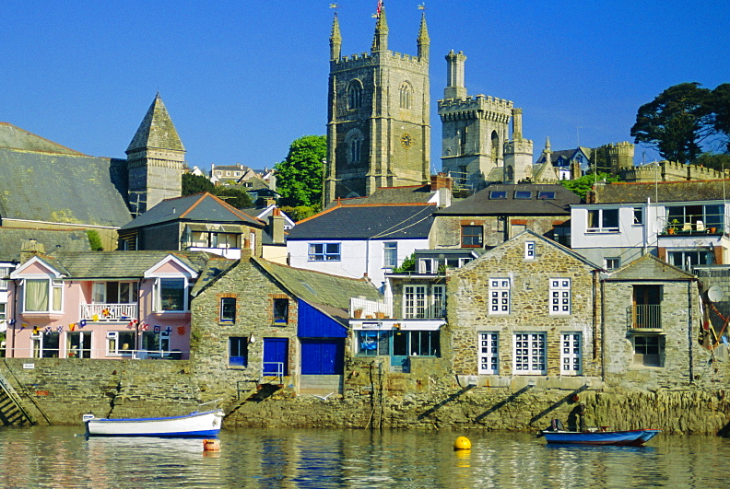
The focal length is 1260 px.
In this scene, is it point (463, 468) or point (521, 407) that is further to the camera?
point (521, 407)

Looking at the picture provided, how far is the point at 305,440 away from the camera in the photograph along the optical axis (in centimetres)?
5052

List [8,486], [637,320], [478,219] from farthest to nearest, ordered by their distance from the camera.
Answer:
[478,219] > [637,320] > [8,486]

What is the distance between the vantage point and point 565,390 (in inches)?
2084

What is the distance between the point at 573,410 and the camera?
52.6 meters

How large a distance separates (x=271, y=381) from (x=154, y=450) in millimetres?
8411

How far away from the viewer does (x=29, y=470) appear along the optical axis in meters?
41.3

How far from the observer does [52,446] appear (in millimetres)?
48787

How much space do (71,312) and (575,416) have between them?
2653 cm

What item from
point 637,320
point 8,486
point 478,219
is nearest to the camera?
point 8,486

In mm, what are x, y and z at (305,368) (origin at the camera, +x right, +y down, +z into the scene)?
(-2640, 5522, 55740)

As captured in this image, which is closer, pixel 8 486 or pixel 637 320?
pixel 8 486

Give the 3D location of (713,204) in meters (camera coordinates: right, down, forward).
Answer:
(18.14, -2.06, 65.68)

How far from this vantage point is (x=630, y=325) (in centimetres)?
5297

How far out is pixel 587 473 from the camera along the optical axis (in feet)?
135

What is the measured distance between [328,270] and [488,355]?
22462mm

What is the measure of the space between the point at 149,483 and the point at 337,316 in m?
19.8

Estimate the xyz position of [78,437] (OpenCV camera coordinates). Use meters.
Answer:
(-12.02, 8.13, 52.61)

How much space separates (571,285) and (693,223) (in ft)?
48.0

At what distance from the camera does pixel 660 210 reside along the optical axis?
66318 millimetres

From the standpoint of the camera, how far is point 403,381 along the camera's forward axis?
5436 centimetres

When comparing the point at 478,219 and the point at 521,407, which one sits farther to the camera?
the point at 478,219

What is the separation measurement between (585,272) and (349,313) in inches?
425
